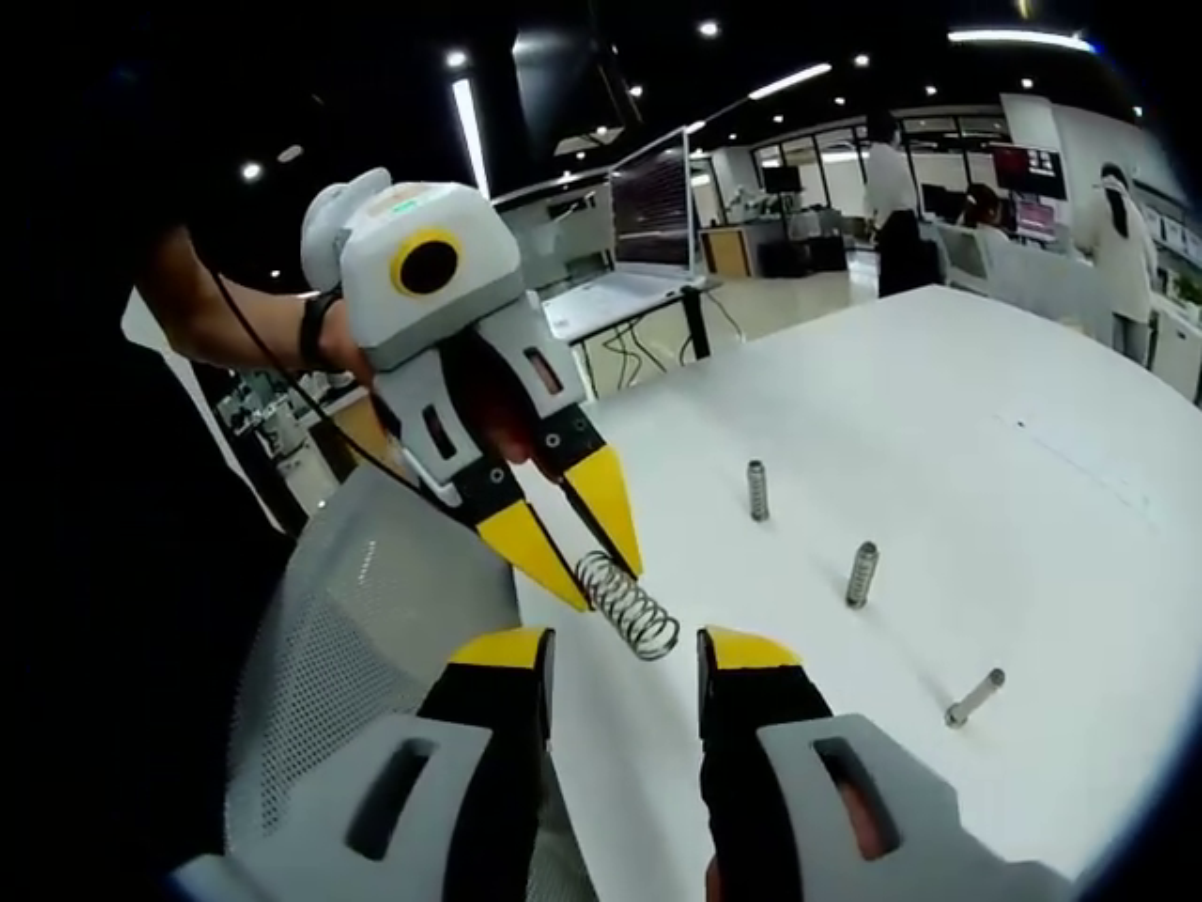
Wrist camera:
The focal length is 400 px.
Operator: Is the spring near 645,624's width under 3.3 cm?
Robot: yes
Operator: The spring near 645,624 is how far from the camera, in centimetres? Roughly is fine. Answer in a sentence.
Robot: The distance between the lens and the spring near 645,624 is 12 cm.
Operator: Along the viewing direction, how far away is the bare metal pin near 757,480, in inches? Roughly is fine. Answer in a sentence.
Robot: From where the picture was taken, the bare metal pin near 757,480 is about 12 in away.
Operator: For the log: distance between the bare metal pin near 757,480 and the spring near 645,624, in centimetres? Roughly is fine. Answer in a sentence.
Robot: The direct distance between the bare metal pin near 757,480 and the spring near 645,624 works out to 22 cm.
